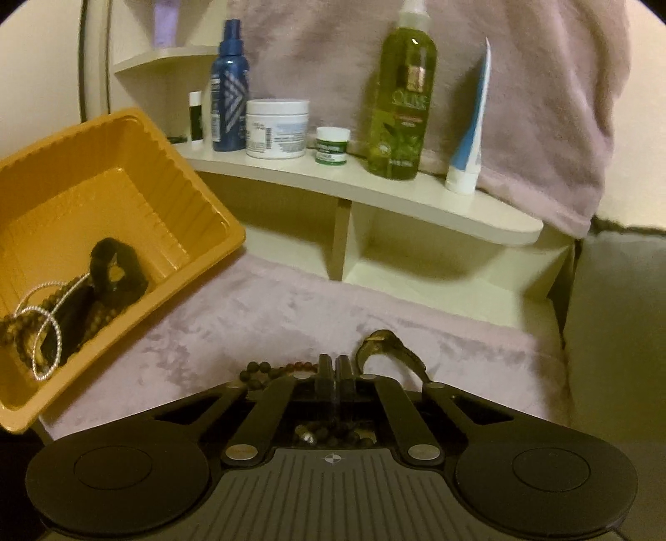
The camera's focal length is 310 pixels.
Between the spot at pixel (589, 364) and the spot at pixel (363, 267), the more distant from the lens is the spot at pixel (363, 267).
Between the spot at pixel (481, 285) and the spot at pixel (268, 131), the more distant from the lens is the spot at pixel (481, 285).
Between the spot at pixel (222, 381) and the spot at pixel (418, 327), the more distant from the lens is the spot at pixel (418, 327).
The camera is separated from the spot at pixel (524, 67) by 0.173 metres.
